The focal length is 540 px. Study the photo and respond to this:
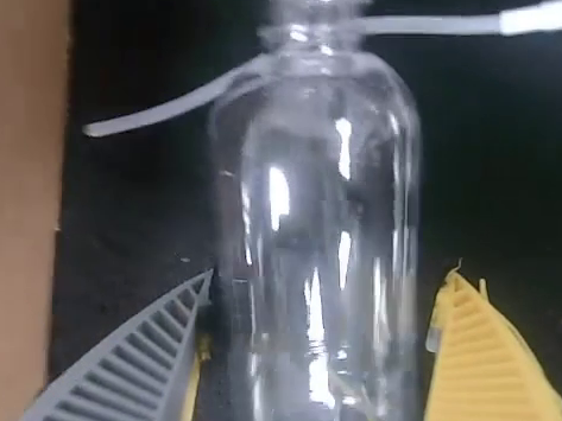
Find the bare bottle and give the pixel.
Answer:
(314, 161)

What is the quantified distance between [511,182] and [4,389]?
0.14 meters

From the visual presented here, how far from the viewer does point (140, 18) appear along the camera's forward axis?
0.14m

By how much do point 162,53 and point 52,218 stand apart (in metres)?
0.06

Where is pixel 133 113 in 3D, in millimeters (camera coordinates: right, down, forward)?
(-39, -26, 142)

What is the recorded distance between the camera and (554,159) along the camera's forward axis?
13.1 cm

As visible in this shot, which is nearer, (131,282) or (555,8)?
(555,8)

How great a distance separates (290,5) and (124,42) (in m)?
0.04

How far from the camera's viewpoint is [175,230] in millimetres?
150

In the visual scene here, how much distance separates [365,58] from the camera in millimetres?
128

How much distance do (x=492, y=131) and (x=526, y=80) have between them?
14 mm

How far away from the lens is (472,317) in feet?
0.36

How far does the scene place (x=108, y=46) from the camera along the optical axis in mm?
138

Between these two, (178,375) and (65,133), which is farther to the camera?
(65,133)

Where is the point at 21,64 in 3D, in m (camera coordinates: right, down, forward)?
(-0.055, -0.031, 0.114)

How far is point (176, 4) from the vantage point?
13.4cm

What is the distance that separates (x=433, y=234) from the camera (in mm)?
140
